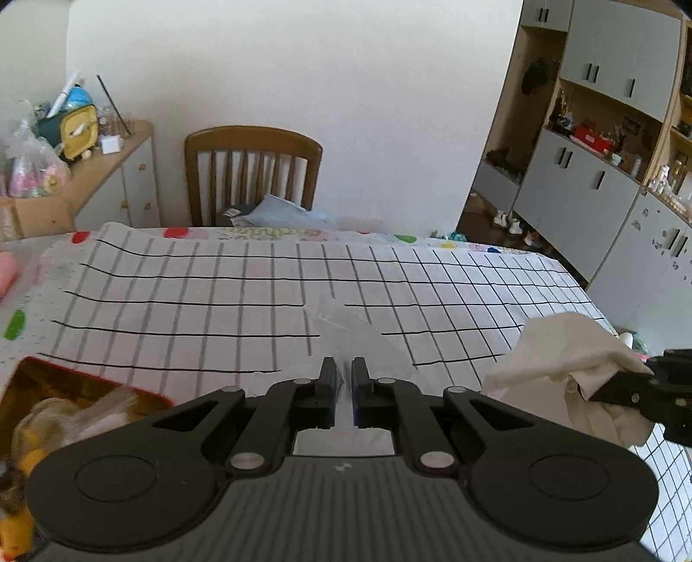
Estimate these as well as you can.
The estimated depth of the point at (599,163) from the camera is 153.2 centimeters.
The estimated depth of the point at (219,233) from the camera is 47.5 centimeters.
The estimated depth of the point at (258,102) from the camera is 89.6 centimeters.
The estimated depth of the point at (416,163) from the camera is 117.6 centimeters.
